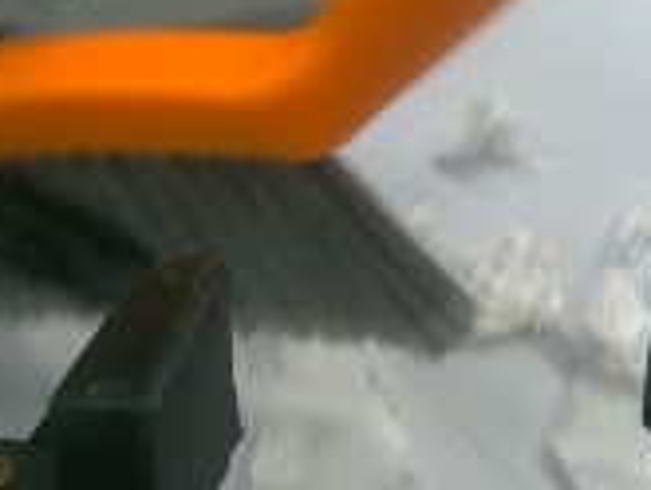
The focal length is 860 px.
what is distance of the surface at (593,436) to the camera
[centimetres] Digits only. 23
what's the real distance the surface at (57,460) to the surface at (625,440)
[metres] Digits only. 0.19
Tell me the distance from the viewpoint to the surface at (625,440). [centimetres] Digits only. 23
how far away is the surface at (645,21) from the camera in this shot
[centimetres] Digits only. 38
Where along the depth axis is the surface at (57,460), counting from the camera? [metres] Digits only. 0.07
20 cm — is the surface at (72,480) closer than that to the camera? yes
